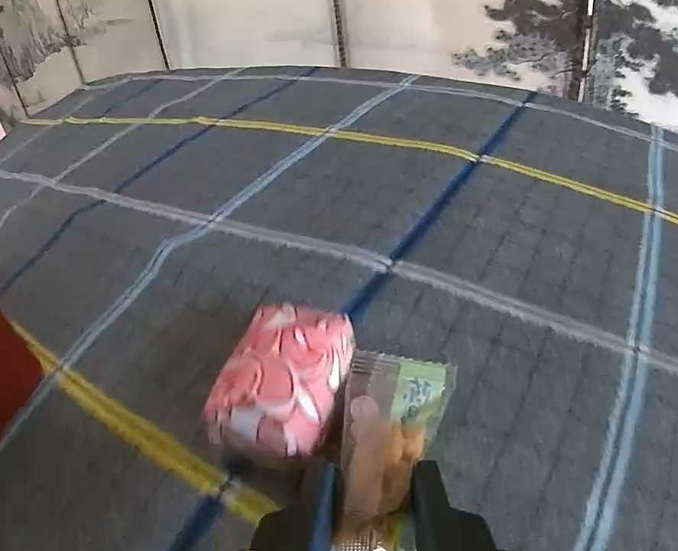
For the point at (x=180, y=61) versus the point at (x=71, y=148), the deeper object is the point at (x=180, y=61).
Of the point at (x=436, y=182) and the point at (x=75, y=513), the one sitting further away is the point at (x=436, y=182).
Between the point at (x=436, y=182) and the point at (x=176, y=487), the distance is 0.189 meters.
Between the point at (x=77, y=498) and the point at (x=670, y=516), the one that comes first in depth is the point at (x=670, y=516).
